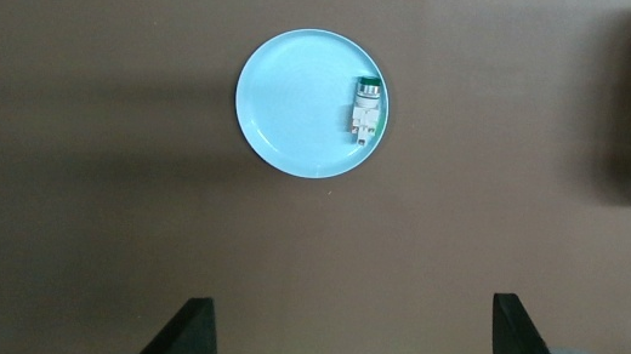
Is advancing the gripper 20 cm enough to take its fingertips past the blue plate at <285, 106>? Answer yes or no. no
Does a leftward translation of the gripper move it toward the blue plate at <285, 106>? Answer yes or no. yes
so is the white-and-green component at <365, 109> more than 17 cm from the fingertips in a straight line or what? Answer yes or no. yes
